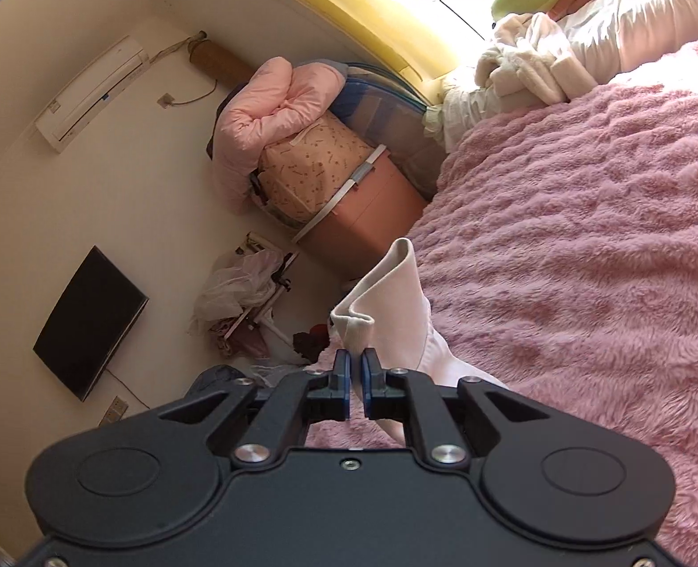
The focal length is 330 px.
Please report the distance between the lens and the salmon storage box at 362,220. (Unit: centimetres) A rough figure will do. Number only.
Answer: 125
Do you think the sleeve cuff at 376,300 or the dark screen at 89,323 is closer to the camera?
Answer: sleeve cuff
For this image, determine the depth of the spot at 617,194. (Unit: centimetres) A rough figure will do. Number only.
Answer: 34
Say which is nearer to the lens: the spot at 584,328 or the spot at 307,60.
Answer: spot at 584,328
Does the spot at 456,211 sit beyond the 30 centimetres mark from the camera?
Answer: yes
Which is nearer to the camera, would you say: the spot at 88,170 or the spot at 518,99?
Answer: spot at 518,99
How far is the spot at 316,42 from where the picture was taken? (Unit: centimetres) A rough figure will do. Number only.
Answer: 117
